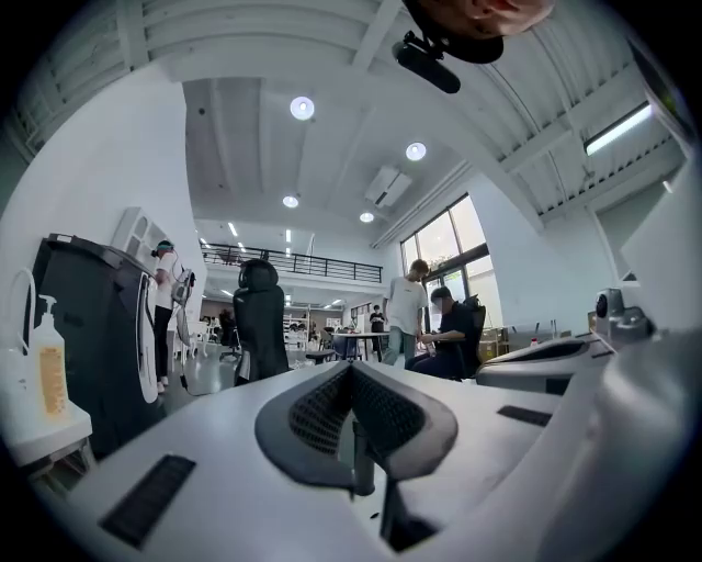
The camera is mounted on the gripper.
In this image, which is closer: pixel (372, 182) or pixel (456, 172)?
=> pixel (456, 172)
the depth at pixel (342, 194), in m? Digits only.
=> 5.92
Q: distance between pixel (456, 172) and pixel (451, 258), in m? Digits only.
=> 2.53
Guess how far pixel (430, 311) is from the lens. (Unit: m) Digits only.
=> 4.80
Need to know if pixel (256, 206) is further from the camera than pixel (451, 258). (Y/N)
=> Y
Estimate depth: pixel (395, 177). (Unit: m) Digits only.
=> 4.57
Taking depth into account, what's the distance between pixel (342, 194) and pixel (430, 311), in m? Digits only.
=> 5.20
